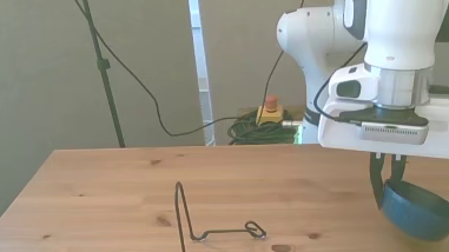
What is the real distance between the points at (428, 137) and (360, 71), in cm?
12.5
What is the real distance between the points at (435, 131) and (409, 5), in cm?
16.9
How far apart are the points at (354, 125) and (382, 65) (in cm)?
9.7
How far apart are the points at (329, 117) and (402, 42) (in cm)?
13.8
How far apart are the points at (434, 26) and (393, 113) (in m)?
0.11
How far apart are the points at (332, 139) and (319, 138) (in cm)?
1.8
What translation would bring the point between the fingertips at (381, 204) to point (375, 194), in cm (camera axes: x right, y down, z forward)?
-1.3, -1.5, -1.7
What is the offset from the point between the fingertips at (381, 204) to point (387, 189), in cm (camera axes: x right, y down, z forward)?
0.1, -2.4, -2.7
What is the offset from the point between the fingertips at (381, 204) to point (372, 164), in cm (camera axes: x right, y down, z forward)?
-2.2, -5.9, -4.0
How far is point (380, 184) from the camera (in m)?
0.67
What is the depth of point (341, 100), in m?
0.60
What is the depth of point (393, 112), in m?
0.59
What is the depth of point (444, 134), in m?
0.60
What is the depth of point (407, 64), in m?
0.55
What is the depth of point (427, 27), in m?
0.53
